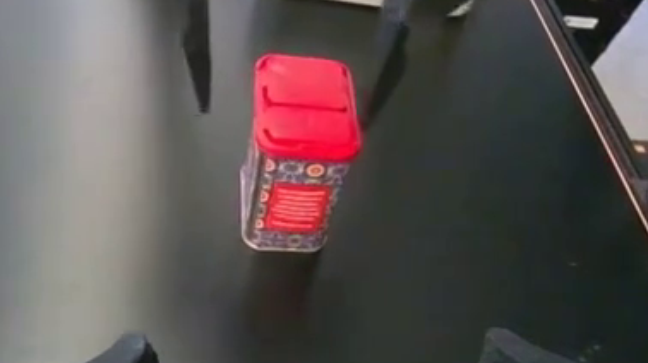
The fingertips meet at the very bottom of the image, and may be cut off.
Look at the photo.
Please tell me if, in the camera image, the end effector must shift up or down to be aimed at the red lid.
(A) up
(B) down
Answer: A
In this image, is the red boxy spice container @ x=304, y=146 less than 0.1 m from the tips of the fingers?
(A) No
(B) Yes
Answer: A
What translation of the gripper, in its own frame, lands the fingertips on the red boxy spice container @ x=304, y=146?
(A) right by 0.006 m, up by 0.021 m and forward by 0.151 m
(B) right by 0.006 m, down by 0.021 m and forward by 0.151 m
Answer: A
